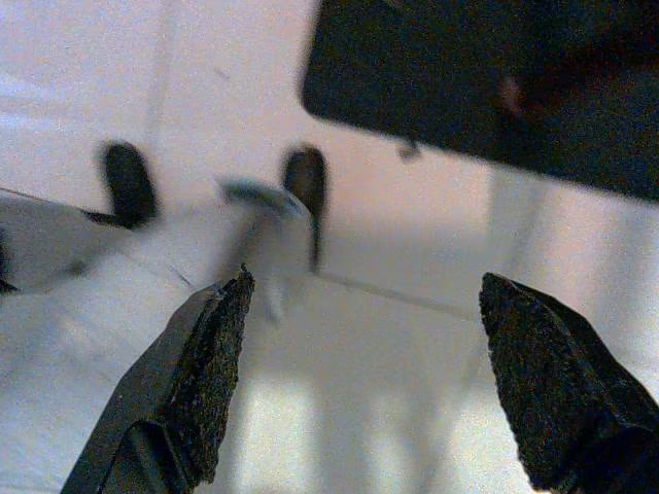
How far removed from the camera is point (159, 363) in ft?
0.247

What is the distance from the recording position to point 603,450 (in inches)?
2.66

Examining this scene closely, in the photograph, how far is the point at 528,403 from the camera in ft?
0.283

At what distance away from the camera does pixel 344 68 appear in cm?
59.4

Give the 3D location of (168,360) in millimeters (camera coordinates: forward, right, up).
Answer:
(75, -29, -22)

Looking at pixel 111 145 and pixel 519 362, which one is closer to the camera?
pixel 519 362

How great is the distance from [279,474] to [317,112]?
59.5 centimetres

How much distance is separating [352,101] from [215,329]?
55.8 cm

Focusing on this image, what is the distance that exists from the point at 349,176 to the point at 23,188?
507 millimetres

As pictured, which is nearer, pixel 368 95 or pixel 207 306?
pixel 207 306

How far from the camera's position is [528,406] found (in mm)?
86

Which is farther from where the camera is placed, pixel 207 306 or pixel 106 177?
pixel 106 177

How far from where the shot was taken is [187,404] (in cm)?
7.3

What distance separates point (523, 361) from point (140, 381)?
0.077 metres

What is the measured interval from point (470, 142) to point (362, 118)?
15.6 cm

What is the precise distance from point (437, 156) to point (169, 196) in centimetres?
40.4

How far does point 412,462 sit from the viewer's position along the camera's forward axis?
68.7 cm

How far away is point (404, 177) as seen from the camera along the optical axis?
61.5 centimetres

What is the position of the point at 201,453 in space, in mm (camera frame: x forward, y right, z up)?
(79, -25, -41)

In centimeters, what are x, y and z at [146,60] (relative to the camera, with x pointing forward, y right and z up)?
(61.2, -27.0, 26.7)

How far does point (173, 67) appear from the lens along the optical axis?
0.611m
